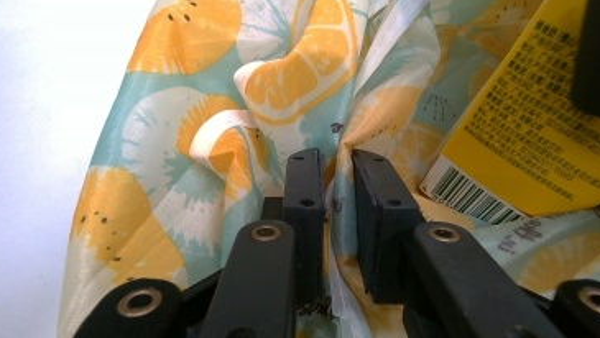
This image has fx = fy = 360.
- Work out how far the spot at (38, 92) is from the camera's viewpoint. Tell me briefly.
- It's 0.143 meters away.
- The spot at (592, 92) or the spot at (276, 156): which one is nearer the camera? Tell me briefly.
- The spot at (592, 92) is nearer the lens.
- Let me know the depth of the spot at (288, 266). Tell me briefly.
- I'd say 0.060 meters.
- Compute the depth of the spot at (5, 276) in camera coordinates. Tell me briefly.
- 0.101 meters.
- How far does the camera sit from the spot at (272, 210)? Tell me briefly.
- It's roughly 0.088 meters from the lens.
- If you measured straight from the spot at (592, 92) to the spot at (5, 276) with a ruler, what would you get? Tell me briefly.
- approx 0.146 meters
